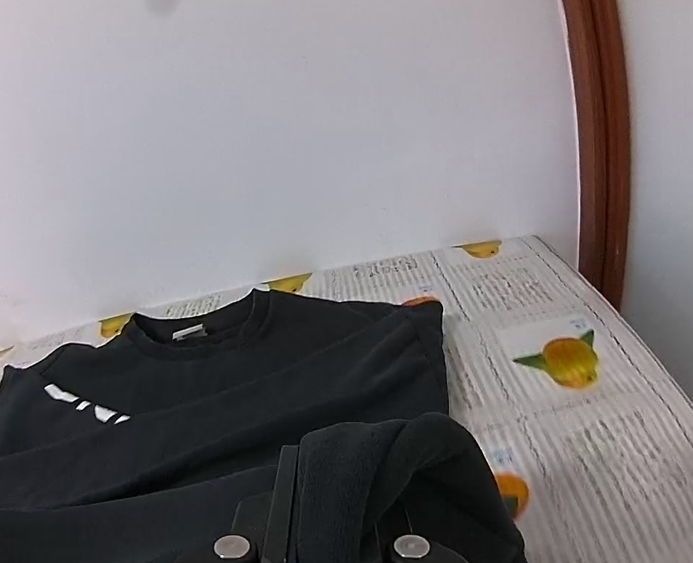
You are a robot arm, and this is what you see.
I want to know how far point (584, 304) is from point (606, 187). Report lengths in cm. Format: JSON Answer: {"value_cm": 19.8}
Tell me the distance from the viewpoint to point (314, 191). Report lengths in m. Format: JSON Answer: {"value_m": 0.528}
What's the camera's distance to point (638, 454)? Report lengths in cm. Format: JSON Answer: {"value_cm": 25.3}
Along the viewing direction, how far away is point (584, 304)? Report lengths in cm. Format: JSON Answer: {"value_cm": 41.5}
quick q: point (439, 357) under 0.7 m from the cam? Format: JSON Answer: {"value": true}
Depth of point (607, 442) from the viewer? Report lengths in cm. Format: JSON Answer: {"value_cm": 26.9}
